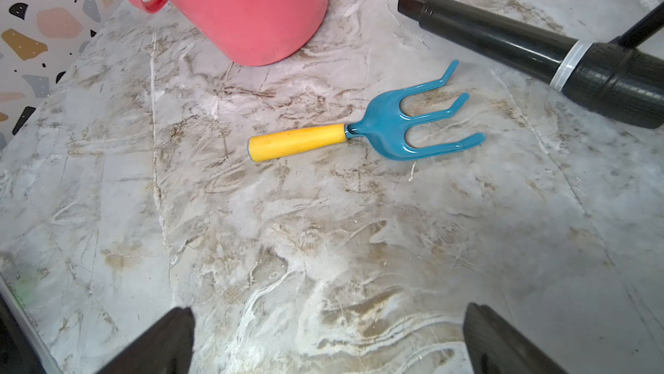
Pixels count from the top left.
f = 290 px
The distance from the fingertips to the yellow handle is 0.206 meters.
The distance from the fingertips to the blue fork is 0.200 meters.
